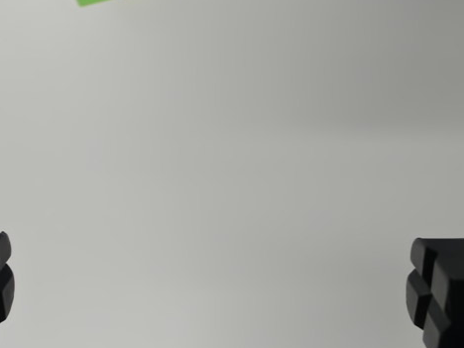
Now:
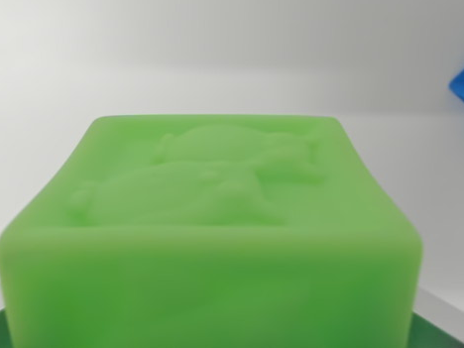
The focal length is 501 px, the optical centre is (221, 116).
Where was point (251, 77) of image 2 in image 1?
out of view
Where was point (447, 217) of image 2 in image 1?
[387, 28]
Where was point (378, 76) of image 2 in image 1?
out of view
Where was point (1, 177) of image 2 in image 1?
[67, 3]
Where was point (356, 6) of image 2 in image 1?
out of view
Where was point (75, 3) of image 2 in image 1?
out of view
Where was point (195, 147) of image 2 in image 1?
out of view
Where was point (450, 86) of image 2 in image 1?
out of view
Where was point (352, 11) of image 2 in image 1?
out of view
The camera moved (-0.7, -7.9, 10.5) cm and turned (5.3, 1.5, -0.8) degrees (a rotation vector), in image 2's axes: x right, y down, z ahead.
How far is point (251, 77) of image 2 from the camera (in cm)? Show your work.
Same point in image 1: out of view, so can't triangulate
Depth by eye ≈ 23.6 cm
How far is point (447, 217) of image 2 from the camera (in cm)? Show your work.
Same point in image 1: (387, 28)
Lens distortion: small
Without the rotation = (387, 28) rotated by (-5.3, -1.5, 0.8) degrees = (372, 78)
Shift in y = 78 - 217 = -139 px
Pixels from centre = 78 - 116 = -38 px
Depth = (focal length * move down - pixels from centre * move ahead) / shift = (501 * (-7.9) - (-38) * 10.5) / (-139) = (-3957.9 - (-399)) / (-139) = -3558.9 / (-139) = 25.6 cm
